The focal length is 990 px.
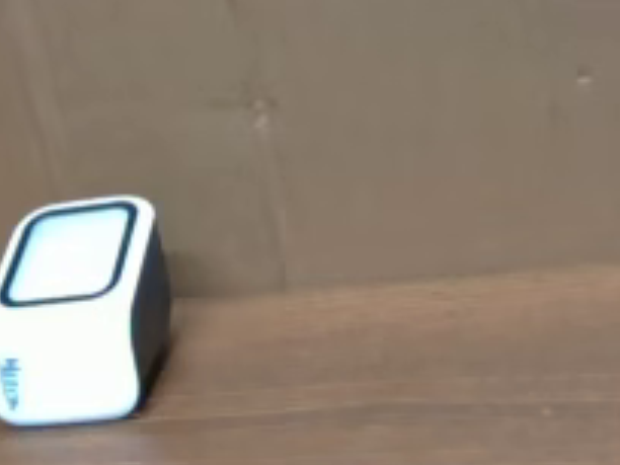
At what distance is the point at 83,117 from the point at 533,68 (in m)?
0.284

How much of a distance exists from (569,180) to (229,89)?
215 mm

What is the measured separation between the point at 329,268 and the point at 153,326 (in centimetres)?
13.9

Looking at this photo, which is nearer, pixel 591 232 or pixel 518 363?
pixel 518 363

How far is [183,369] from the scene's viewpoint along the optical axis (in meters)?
0.570

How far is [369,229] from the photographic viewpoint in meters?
0.638

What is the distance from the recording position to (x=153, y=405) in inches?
21.05

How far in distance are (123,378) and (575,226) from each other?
0.290 metres

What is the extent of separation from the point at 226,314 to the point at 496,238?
0.585 feet

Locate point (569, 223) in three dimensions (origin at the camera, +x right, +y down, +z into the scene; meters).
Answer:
(0.158, -0.004, 0.611)

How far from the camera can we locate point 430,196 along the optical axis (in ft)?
2.044

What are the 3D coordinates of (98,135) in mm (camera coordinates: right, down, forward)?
(-139, -62, 651)

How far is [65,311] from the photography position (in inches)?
20.39

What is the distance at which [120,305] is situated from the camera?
0.514m

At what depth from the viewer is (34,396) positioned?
52.3cm

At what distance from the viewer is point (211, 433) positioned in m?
0.496

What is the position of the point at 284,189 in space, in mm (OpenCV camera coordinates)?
(-17, -26, 640)

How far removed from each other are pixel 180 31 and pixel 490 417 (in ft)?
1.004

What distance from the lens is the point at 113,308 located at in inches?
20.19
